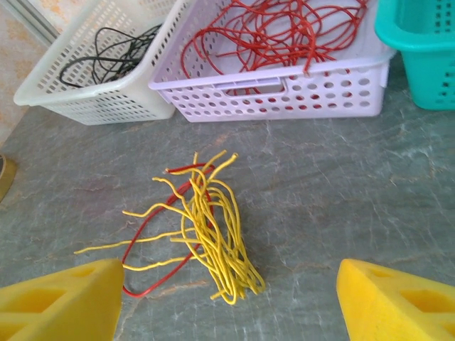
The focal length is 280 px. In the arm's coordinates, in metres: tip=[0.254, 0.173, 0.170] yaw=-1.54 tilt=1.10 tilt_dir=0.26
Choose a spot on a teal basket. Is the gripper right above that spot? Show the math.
Teal basket: at (409, 35)
Spot straight below the gripper: (313, 319)
Offset right in the image ≈ 0.107 m
Offset up in the image ≈ 0.151 m
Image right, in the arm's axes = (cos(yaw), sin(yaw)) = (cos(-1.54), sin(-1.54)) = (0.031, -1.000)
Image up, in the arm's axes = (-sin(yaw), cos(yaw)) = (1.000, 0.031)
Move = offset right × image right + offset up × image up = 0.107 × (0.031, -1.000) + 0.151 × (1.000, 0.031) = (0.154, -0.102) m
Goal = tip + move = (0.254, 0.173) + (0.154, -0.102) = (0.408, 0.071) m
Length of the move = √(0.154² + (-0.102)²) = 0.185 m
Lined up (within 0.02 m)? 0.185 ≥ 0.02, so no
